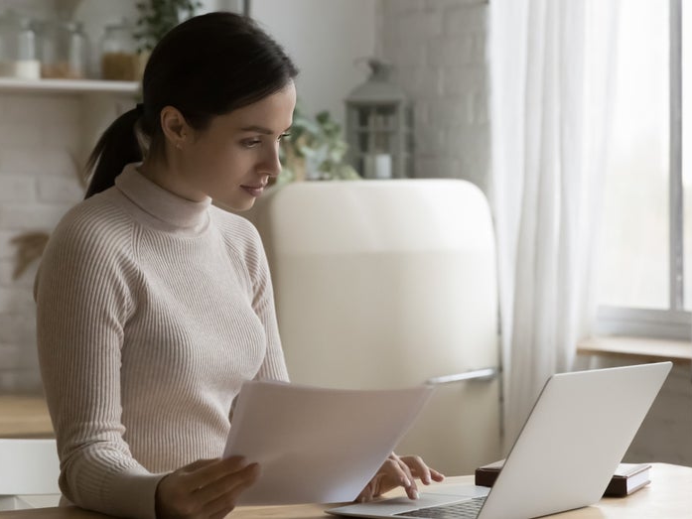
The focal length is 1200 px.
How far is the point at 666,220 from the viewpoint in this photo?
311cm

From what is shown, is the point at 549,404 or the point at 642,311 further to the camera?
the point at 642,311

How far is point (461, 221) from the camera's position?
3193mm

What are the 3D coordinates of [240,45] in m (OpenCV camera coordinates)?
(-0.15, -0.30, 1.66)

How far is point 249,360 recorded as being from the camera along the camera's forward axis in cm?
178

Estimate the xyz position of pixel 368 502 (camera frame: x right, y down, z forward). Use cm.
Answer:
(3, 33, 161)

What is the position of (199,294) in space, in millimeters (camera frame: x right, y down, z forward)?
(-214, 51, 1738)

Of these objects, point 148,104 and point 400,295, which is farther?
point 400,295

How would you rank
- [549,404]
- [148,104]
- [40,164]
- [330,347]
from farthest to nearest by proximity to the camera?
[40,164] > [330,347] > [148,104] > [549,404]

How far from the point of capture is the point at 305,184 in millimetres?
2998

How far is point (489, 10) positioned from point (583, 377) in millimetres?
2111

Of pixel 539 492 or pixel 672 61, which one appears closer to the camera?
pixel 539 492

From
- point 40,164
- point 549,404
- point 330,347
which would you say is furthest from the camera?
point 40,164

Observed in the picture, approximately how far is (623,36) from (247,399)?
2216 millimetres

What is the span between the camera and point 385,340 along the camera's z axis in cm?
304

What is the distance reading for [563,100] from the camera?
305cm

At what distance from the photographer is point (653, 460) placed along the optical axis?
9.93ft

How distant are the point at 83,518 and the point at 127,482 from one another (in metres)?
0.10

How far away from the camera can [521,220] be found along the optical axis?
3.19 metres

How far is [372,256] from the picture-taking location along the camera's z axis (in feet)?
9.92

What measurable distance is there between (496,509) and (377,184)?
5.65ft

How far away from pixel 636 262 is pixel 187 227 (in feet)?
5.68

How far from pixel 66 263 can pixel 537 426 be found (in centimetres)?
64
